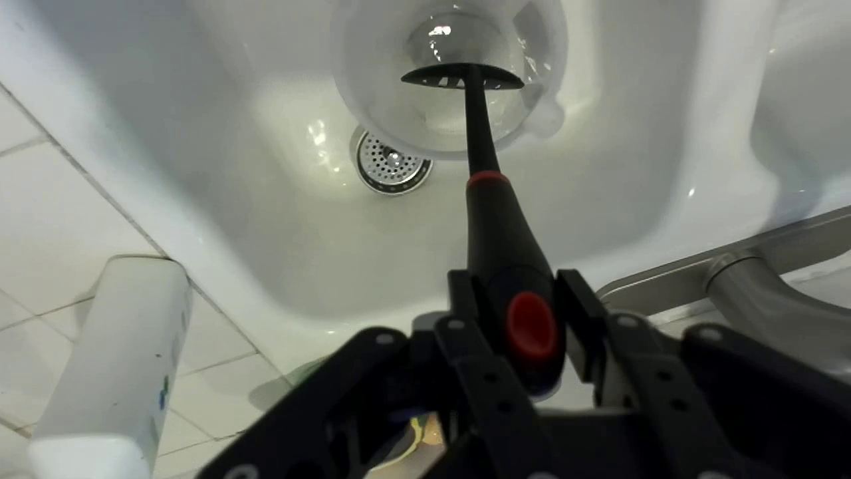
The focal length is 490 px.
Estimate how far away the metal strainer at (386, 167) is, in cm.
50.9
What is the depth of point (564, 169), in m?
0.478
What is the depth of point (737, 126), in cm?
35.1
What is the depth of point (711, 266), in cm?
42.2
